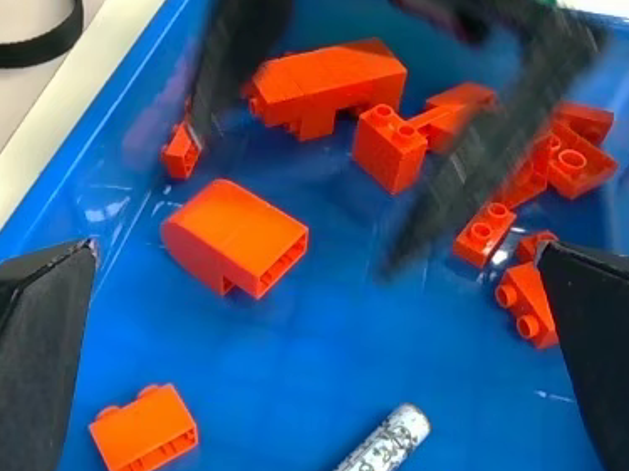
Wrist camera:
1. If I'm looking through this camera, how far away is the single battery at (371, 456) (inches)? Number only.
8.0
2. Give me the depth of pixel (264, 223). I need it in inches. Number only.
9.5
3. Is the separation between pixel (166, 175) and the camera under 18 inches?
Yes.
